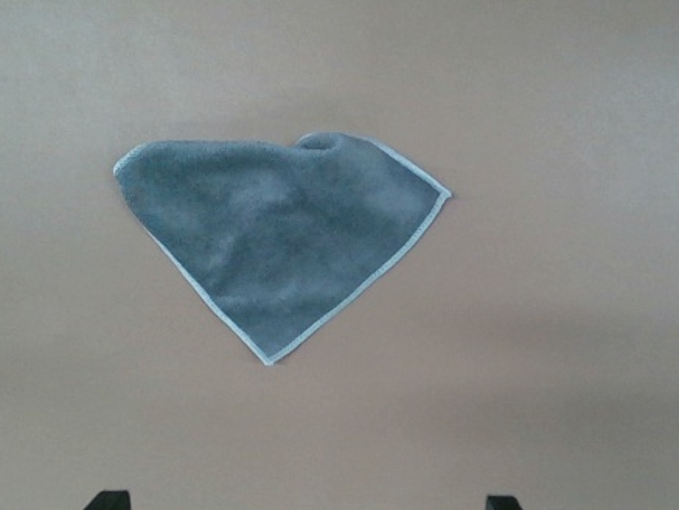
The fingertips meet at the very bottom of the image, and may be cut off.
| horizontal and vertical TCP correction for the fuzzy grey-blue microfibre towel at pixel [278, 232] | 2.1 inches to the left, then 2.6 inches up |
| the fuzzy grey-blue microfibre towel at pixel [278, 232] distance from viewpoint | 21.9 inches |
